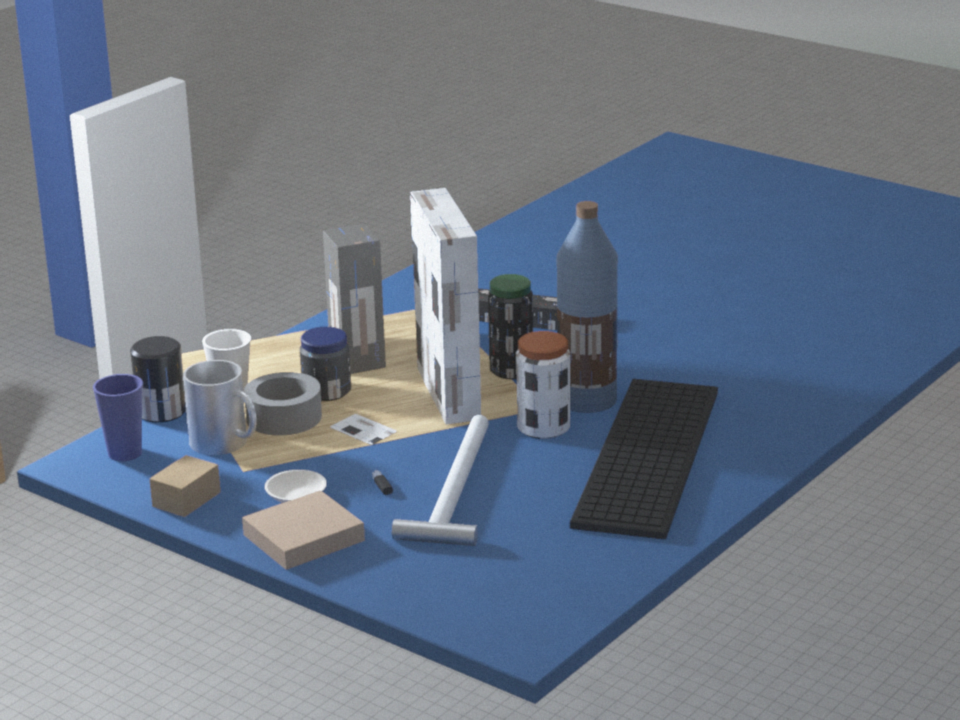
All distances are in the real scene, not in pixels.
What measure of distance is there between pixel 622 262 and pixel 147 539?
1.10 m

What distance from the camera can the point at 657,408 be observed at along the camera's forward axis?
309.6 cm

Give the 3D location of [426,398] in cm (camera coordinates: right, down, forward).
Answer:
(-8.0, 5.8, 317.7)

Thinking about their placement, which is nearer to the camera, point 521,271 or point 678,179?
point 521,271

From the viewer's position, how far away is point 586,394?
3112mm

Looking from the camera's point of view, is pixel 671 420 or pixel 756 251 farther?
pixel 756 251

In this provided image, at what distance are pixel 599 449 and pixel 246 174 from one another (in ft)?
12.39

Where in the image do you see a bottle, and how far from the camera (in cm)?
(589, 311), 305.3 cm

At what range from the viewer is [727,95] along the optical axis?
23.603ft

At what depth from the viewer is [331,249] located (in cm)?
319.3

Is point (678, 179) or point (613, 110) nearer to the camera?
point (678, 179)

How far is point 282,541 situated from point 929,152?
4.34 metres

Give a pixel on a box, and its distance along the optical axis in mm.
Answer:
(356,293), 3202 mm

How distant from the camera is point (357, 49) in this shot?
7743 millimetres

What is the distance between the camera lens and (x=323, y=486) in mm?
2906

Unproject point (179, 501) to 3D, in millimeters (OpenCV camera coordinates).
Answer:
(-405, 191, 2869)

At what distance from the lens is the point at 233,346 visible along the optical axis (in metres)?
3.21

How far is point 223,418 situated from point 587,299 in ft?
1.79

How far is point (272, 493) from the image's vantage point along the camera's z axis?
9.550ft
